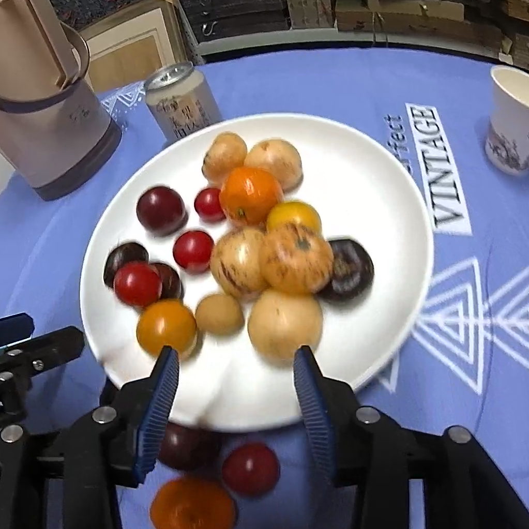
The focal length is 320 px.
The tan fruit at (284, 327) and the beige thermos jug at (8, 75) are 366 millimetres apart.
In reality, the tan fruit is 43 millimetres wide.
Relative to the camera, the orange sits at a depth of 132 millimetres.
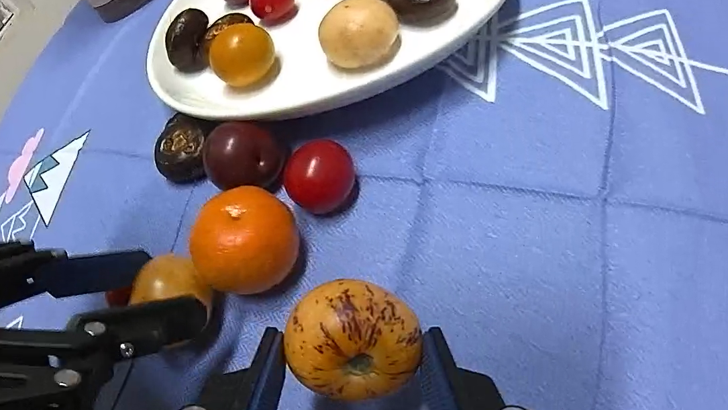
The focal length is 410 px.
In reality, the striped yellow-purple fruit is 39 millimetres wide.
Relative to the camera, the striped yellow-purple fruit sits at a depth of 106 millimetres.
